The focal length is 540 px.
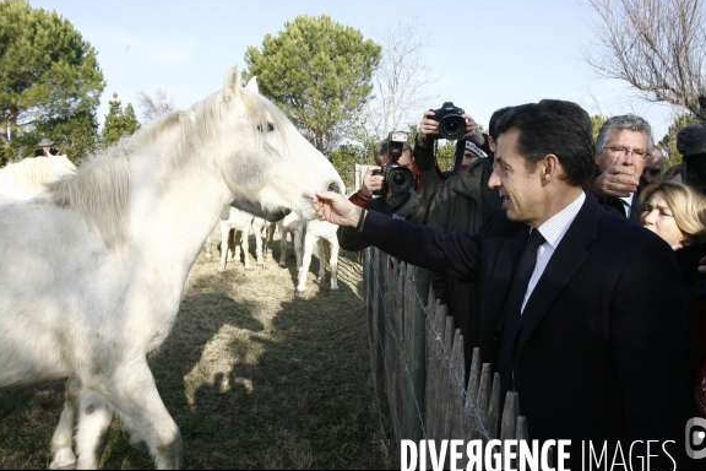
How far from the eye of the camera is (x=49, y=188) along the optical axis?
2.70m

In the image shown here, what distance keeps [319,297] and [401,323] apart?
6011 millimetres

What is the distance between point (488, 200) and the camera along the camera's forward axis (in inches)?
125

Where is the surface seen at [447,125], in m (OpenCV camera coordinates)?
(0.56, -0.65, 3.21)

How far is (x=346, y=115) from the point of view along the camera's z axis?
28.5 meters

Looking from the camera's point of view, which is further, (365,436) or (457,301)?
(365,436)

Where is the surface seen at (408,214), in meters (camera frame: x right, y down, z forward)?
(0.35, -0.14, 3.40)

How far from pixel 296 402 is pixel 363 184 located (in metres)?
2.40

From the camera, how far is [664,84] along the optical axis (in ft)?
37.0

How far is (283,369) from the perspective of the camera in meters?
5.43

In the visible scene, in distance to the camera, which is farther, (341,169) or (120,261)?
(341,169)

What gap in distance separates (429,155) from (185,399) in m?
2.84

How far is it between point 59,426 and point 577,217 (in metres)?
3.17

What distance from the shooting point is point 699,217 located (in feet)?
7.04

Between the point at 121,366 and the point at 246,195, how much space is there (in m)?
1.00

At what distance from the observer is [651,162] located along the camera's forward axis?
154 inches

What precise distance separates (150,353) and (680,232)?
2.55m

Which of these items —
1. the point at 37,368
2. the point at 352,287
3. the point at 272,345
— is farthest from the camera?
the point at 352,287

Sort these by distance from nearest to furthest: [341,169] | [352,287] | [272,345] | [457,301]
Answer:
[457,301] → [272,345] → [352,287] → [341,169]

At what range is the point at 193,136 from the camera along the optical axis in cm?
273

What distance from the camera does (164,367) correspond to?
5.30 metres

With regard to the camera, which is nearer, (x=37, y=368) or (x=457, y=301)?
(x=37, y=368)

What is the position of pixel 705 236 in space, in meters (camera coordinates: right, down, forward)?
(1.39, 0.00, 2.14)
